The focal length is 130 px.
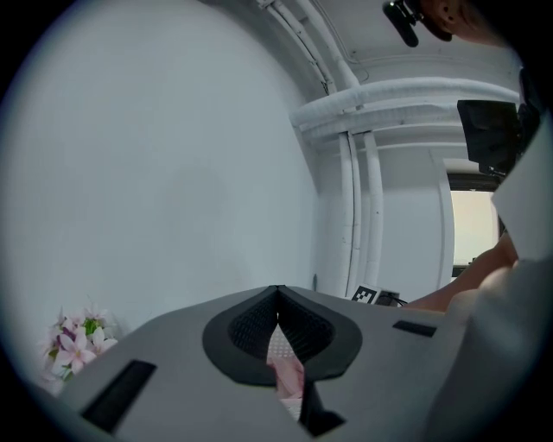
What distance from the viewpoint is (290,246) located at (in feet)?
2.721

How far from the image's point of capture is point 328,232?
1.152 metres

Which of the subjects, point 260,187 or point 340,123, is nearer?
point 260,187

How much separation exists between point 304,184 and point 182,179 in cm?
82.2

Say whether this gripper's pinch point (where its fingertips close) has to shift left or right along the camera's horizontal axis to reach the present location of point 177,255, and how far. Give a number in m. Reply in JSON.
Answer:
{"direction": "left", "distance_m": 0.311}

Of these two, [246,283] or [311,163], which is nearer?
[246,283]

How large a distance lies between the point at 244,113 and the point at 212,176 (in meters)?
0.375

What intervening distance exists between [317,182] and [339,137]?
439 mm

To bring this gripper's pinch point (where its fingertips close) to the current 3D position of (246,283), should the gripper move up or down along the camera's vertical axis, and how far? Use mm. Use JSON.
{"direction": "down", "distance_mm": 221}

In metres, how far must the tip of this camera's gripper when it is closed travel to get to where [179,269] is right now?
0.394

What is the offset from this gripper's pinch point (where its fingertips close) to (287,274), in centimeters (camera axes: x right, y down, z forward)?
(5.4, 28.1, 69.4)

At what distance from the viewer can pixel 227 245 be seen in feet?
1.562

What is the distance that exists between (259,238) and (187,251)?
32.0 cm

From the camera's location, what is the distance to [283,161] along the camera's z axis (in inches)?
29.75

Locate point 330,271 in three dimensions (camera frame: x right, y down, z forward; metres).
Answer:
(0.491, 0.459, 1.122)

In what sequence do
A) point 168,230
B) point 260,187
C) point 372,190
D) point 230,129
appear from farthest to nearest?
point 372,190 → point 260,187 → point 230,129 → point 168,230

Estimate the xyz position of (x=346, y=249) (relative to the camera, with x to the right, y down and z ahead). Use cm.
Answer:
(46.7, 18.4, 82.3)

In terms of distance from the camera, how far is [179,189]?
1.101 ft

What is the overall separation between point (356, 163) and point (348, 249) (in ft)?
2.048

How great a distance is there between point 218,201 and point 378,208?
0.898 m

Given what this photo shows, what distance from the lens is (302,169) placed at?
0.950 metres

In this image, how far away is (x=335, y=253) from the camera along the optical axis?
3.640 ft

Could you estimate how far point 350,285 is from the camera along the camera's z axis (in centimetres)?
78.5

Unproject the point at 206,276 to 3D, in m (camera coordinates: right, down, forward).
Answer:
(-0.249, 0.190, 0.402)

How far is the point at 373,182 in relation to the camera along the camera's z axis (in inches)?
29.20

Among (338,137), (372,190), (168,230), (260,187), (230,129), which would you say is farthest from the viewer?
(338,137)
